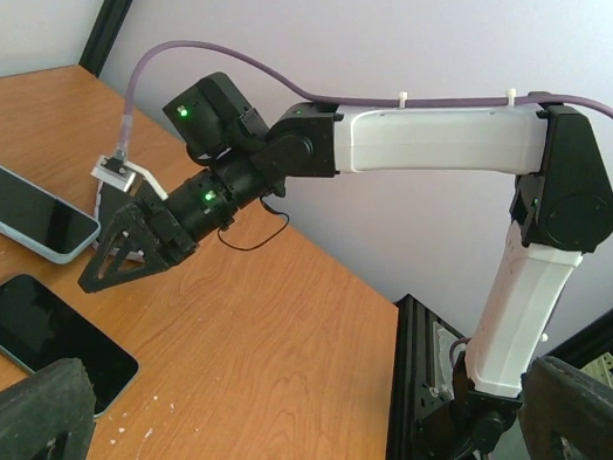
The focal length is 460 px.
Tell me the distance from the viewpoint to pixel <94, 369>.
The picture puts pixel <94, 369> at a depth of 41.0 centimetres.

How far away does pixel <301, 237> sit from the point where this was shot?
The camera sees pixel <301, 237> at a depth of 80.4 centimetres.

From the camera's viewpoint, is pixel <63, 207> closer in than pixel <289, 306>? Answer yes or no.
yes

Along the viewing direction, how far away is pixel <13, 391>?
Pixel <13, 391> appears at a camera distance of 7.5 centimetres.

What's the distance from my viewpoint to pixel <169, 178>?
From the viewpoint of this photo, pixel <169, 178> is 69.1 centimetres away.

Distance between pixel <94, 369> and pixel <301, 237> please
Measured in 3D, the distance from pixel <94, 369> to pixel <301, 237> is 44.8 centimetres.

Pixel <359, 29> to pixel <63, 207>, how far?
A string stretched from pixel <359, 29> to pixel <63, 207> would measure 49.6 centimetres.

